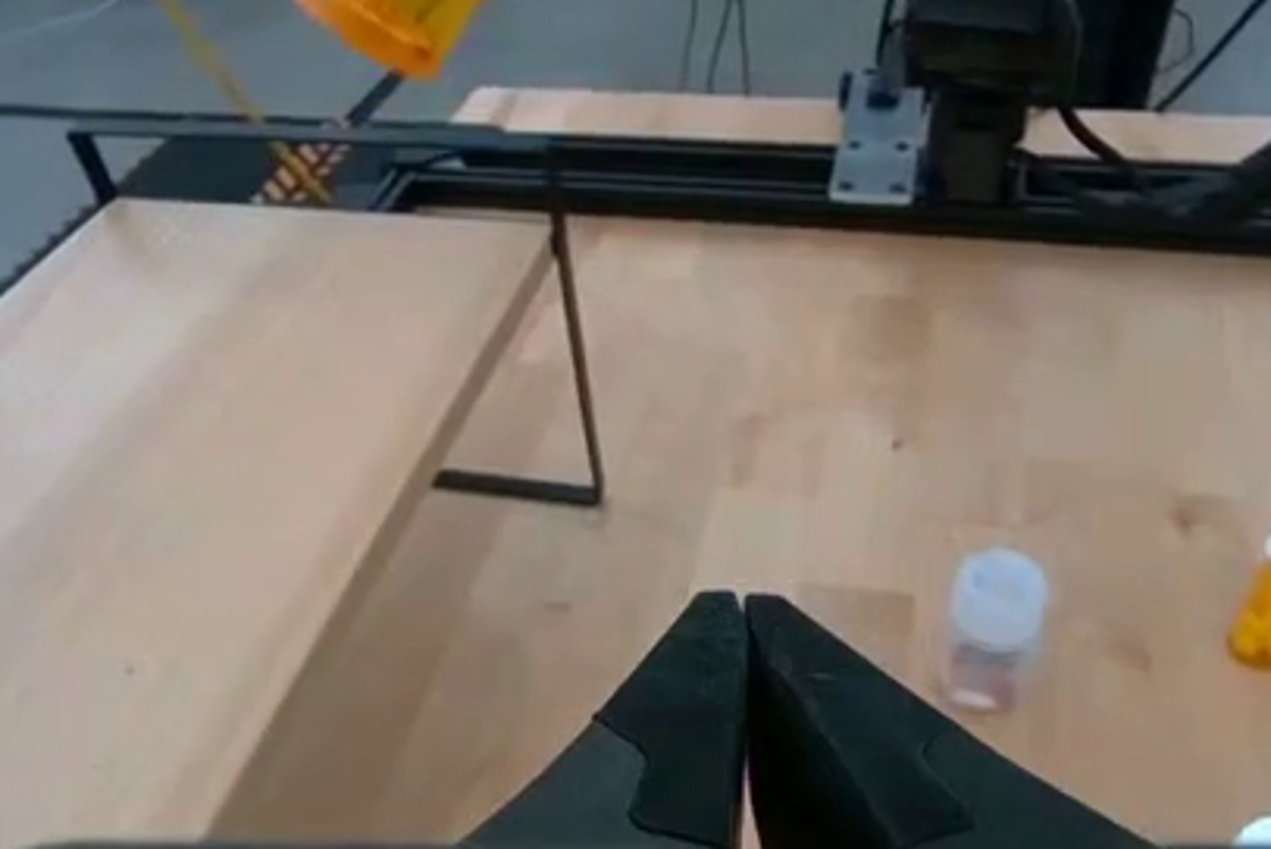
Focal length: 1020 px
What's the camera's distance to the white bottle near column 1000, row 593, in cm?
Its depth is about 35.4 centimeters.
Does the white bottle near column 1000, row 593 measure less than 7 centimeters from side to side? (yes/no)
yes
